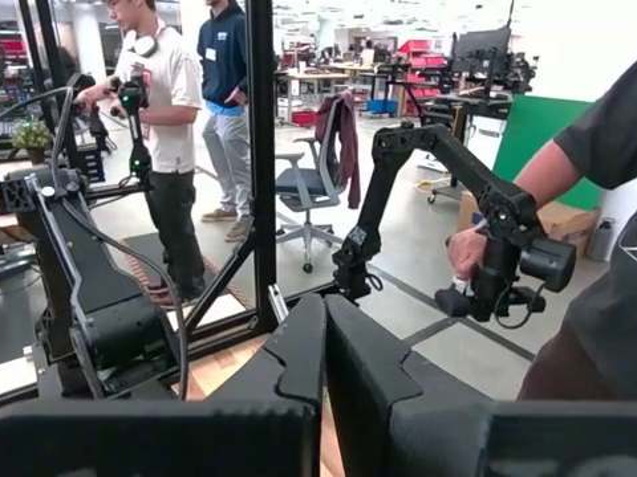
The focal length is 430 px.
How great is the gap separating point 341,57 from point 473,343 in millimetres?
4342

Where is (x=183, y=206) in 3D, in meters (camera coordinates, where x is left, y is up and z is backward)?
(0.668, 0.160, -2.087)

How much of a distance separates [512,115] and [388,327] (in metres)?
2.17

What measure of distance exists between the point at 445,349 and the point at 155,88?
6.223 ft

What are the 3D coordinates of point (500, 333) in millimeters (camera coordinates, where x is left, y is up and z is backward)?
(-984, -515, -2387)

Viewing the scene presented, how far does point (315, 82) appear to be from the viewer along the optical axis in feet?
17.71

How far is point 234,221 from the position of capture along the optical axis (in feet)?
11.78

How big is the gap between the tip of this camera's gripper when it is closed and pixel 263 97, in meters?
0.65

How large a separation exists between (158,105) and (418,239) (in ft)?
7.79

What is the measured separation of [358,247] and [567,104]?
114.30 inches

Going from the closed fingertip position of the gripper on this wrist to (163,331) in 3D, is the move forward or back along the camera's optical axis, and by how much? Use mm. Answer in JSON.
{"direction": "forward", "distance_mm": 287}

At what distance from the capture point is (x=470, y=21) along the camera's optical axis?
4710mm

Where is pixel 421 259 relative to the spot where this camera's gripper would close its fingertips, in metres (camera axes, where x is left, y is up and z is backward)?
(-0.755, -0.134, -3.150)

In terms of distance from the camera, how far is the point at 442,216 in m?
4.07

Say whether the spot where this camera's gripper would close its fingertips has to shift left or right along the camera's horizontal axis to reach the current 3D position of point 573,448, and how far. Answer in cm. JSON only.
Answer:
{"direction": "right", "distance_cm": 1.8}

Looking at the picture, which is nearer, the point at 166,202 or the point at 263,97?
the point at 263,97

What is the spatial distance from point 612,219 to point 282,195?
7.564ft

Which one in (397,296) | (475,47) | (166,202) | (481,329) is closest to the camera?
(166,202)

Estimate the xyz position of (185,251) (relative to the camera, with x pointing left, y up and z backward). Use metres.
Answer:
(0.688, -0.065, -2.171)

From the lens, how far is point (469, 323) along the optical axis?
2.48m

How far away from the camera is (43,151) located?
2295 mm

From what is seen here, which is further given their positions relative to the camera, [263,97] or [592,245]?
[592,245]

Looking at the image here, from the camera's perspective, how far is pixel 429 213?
414.5cm

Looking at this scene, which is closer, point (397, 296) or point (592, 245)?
point (397, 296)

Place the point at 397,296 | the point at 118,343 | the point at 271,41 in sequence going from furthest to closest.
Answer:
the point at 397,296 → the point at 271,41 → the point at 118,343

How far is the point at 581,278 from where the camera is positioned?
9.813 feet

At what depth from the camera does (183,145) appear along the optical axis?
1993 mm
